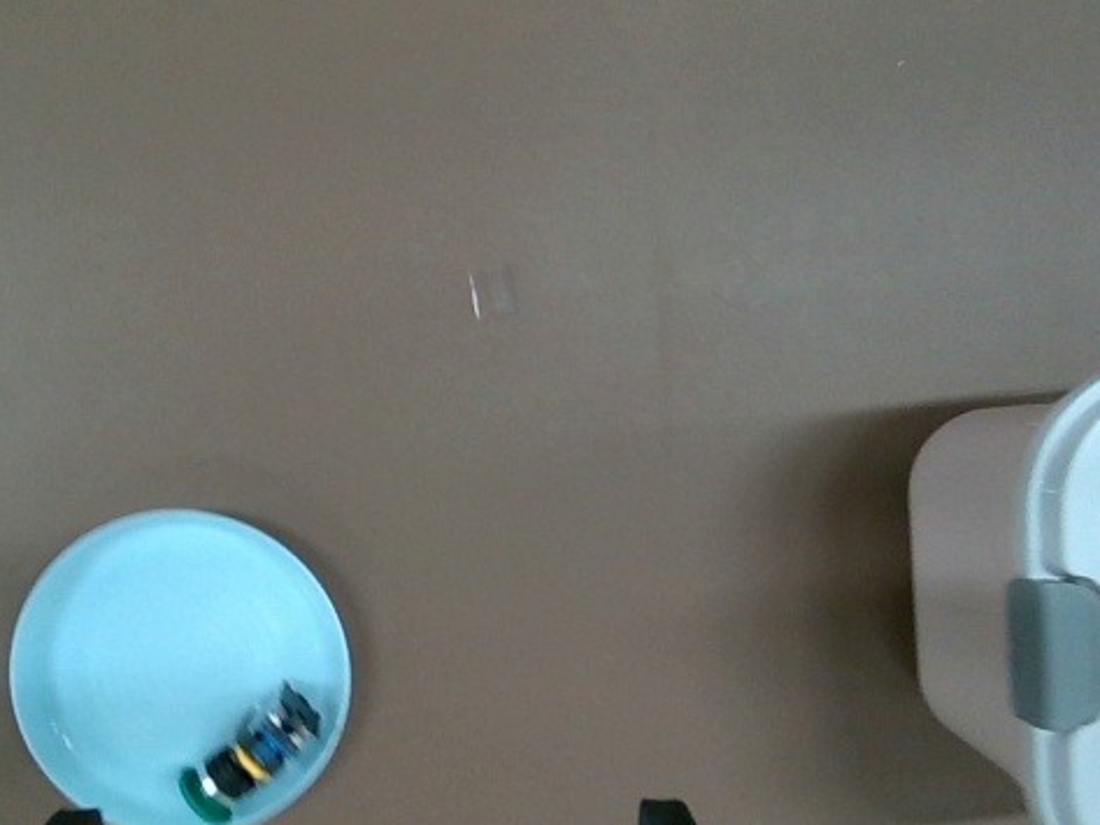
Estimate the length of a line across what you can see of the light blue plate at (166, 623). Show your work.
True size ≈ 18.7 cm
Opposite edges: (10, 676), (350, 676)
Apparent size = 350 - 10 = 340 px
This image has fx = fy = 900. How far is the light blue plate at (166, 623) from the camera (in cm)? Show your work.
Distance from the camera = focal length × true size / apparent size = 900 × 18.7 / 340 = 49.5 cm
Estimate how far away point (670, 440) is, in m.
0.516
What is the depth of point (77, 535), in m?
0.504
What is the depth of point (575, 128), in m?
0.498
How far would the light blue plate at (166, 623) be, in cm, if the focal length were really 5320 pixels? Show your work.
Distance from the camera = focal length × true size / apparent size = 5320 × 18.7 / 340 = 292.6 cm
